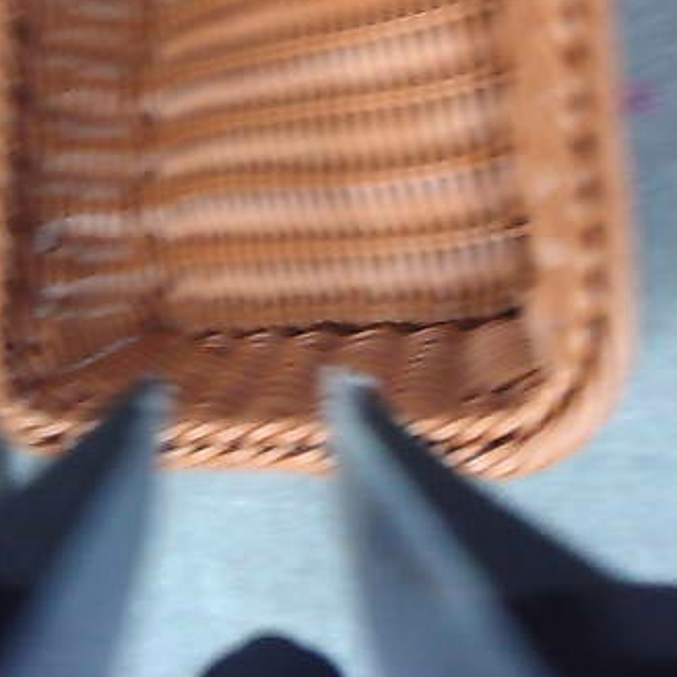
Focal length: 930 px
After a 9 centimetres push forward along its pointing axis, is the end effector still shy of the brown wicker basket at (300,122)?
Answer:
Yes
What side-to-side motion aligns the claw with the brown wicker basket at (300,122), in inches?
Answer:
It's 0.6 inches to the right.
